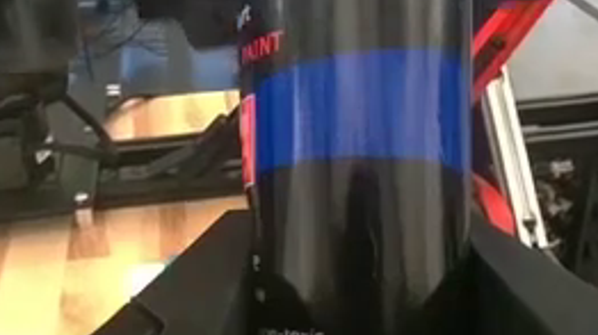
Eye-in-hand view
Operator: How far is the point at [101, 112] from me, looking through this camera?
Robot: 0.657 meters
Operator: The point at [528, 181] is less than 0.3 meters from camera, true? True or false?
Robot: false
